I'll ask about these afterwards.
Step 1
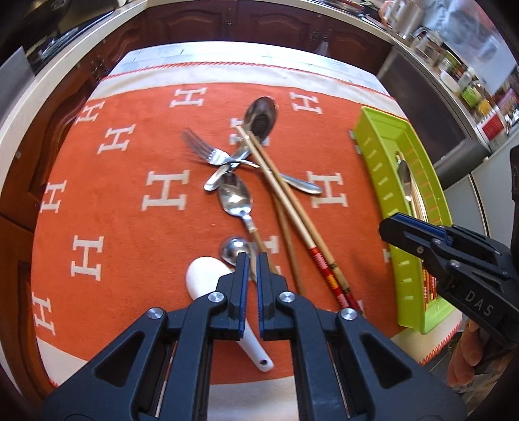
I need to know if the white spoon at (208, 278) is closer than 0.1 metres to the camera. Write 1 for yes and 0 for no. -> 0
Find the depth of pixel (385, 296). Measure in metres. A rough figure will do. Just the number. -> 0.17
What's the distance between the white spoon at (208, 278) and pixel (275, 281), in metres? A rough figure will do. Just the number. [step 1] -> 0.08
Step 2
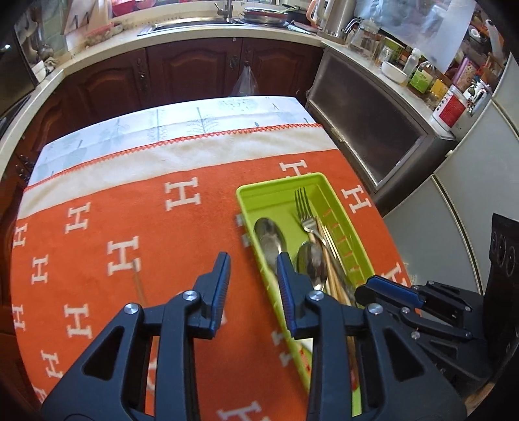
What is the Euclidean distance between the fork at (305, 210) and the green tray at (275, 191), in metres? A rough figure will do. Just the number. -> 0.05
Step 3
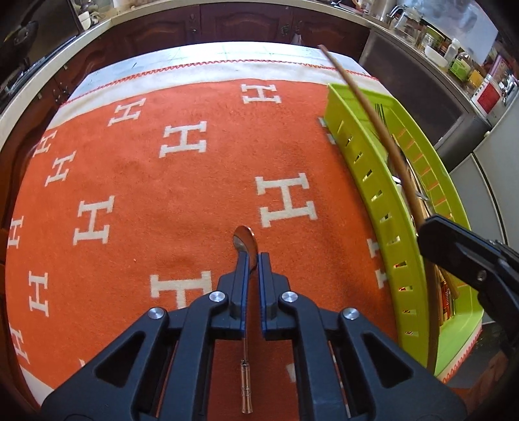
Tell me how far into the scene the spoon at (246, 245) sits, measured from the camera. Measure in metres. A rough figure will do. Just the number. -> 0.13
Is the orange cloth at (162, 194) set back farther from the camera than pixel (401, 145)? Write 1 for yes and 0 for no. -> 0
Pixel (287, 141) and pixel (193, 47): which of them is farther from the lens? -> pixel (193, 47)
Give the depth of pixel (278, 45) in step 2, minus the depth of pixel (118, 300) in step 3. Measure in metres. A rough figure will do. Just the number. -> 0.53
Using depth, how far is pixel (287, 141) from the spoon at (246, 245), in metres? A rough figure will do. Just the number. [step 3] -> 0.11
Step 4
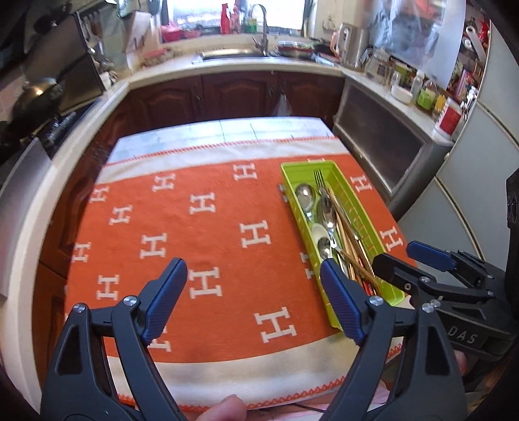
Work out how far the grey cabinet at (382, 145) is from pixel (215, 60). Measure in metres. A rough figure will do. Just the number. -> 0.91
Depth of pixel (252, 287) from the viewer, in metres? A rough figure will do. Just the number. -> 0.27
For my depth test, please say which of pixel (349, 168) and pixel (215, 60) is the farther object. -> pixel (215, 60)
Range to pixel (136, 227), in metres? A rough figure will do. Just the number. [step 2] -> 0.22
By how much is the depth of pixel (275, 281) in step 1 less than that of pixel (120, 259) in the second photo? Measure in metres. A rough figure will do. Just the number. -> 0.11
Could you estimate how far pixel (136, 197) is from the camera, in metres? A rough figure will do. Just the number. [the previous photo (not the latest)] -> 0.15
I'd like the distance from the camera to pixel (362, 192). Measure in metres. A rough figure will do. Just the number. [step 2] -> 0.31
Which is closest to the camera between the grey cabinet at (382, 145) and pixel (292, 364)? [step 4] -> pixel (292, 364)
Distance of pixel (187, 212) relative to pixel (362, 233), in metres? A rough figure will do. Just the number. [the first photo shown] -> 0.19
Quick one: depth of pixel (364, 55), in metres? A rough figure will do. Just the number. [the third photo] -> 0.65
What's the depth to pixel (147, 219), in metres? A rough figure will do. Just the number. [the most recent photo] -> 0.34
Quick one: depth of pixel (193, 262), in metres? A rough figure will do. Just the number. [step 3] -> 0.13
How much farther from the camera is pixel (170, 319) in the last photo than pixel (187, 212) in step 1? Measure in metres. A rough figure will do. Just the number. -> 0.05
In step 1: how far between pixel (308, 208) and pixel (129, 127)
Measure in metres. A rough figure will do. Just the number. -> 0.25
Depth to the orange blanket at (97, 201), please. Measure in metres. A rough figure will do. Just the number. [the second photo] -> 0.23
